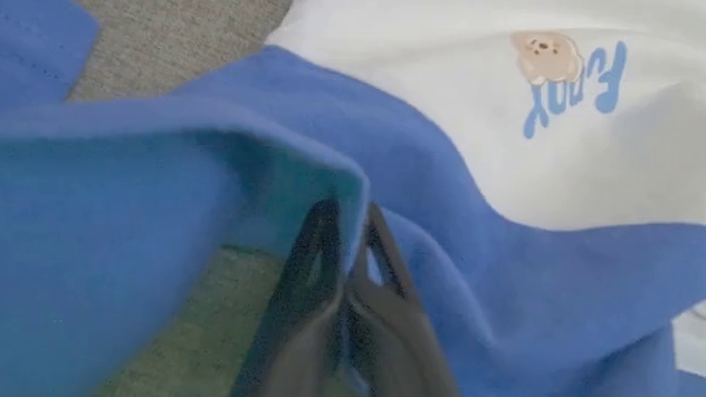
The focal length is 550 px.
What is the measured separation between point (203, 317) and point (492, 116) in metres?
0.108

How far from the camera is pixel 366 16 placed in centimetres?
16.4

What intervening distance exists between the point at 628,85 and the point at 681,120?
0.022 m

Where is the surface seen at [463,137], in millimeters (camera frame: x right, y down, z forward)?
(33, -19, 166)

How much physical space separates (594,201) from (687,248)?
0.096 feet

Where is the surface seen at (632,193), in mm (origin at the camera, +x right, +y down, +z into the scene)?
(91, -2, 184)

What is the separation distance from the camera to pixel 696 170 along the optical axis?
186 mm

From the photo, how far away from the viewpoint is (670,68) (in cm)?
21.4

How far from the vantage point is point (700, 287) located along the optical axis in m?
0.167

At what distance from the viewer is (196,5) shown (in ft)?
0.496

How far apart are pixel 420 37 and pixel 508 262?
73mm

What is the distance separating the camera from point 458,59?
0.173 meters

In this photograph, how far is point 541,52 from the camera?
0.627 feet

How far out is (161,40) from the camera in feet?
0.467

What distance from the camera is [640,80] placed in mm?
208

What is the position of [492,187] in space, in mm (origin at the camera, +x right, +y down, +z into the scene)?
(42, -4, 169)
